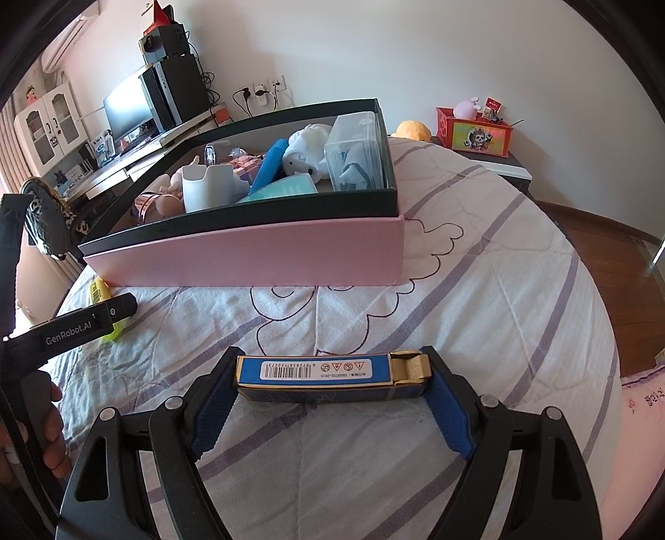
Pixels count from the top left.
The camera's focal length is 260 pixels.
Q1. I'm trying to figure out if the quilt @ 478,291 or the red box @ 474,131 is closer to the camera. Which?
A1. quilt

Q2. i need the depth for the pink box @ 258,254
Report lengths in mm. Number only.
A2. 134

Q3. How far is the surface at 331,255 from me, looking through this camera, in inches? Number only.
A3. 5.1

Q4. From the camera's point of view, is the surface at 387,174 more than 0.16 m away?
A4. No

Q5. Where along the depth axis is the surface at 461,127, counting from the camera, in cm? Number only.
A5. 82.8

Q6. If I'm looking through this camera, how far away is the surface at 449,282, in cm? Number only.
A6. 13.3

